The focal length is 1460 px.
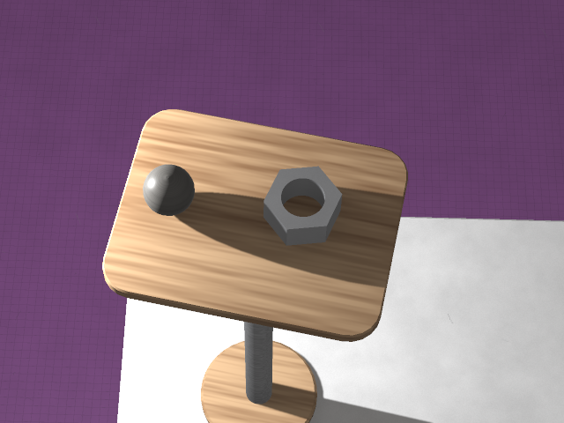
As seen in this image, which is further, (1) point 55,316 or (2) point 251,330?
(1) point 55,316

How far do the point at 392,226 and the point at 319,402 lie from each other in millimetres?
288

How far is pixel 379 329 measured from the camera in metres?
1.116

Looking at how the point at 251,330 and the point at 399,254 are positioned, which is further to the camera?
the point at 399,254

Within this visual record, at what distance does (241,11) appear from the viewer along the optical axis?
7.197 ft

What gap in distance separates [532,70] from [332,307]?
1407mm

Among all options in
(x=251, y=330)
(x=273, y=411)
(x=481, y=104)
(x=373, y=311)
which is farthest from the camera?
(x=481, y=104)

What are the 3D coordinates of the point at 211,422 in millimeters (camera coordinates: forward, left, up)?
(1072, 52, -155)

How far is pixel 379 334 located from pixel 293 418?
0.317ft

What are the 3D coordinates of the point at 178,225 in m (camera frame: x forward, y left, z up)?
(0.834, 0.059, -0.008)

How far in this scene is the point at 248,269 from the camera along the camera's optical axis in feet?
2.695

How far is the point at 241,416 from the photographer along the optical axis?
1.073m

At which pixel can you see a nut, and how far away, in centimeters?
[302, 186], 83.4 centimeters

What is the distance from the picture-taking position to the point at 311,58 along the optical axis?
7.073 ft

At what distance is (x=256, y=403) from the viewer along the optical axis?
1.076m

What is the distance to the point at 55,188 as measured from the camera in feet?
6.721

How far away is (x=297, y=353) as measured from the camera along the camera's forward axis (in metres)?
1.098

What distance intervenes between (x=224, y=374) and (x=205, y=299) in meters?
0.285
